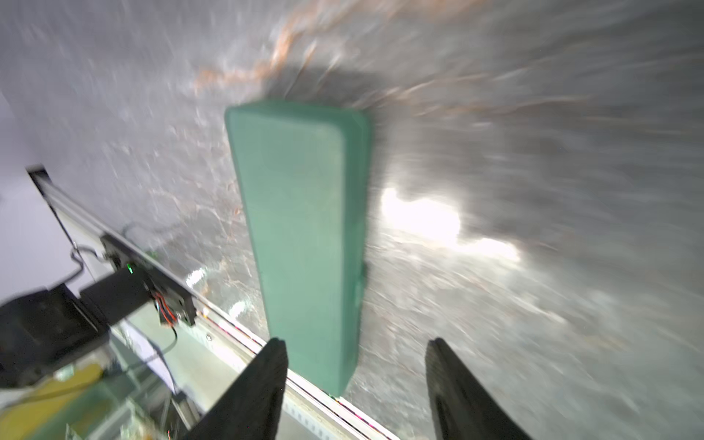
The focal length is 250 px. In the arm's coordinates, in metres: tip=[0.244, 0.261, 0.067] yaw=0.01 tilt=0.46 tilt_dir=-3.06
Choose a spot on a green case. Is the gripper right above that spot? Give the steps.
Green case: pixel (301, 147)
Spot straight below the gripper: (399, 265)
Error right in the picture ≈ -0.040 m
Error up in the picture ≈ 0.063 m
Picture right, in the arm's axes = (cos(yaw), sin(yaw)) = (cos(0.01), sin(0.01)) = (1.000, 0.010)
Picture up, in the arm's axes = (-sin(yaw), cos(yaw)) = (-0.010, 1.000)
Move = error right × picture right + error up × picture up = -0.040 × (1.000, 0.010) + 0.063 × (-0.010, 1.000) = (-0.041, 0.063) m
Target = tip + move = (0.244, 0.261) + (-0.041, 0.063) = (0.203, 0.324) m
Length of the move = √((-0.041)² + 0.063²) = 0.075 m
Lined up (within 0.02 m)? 0.075 ≥ 0.02, so no
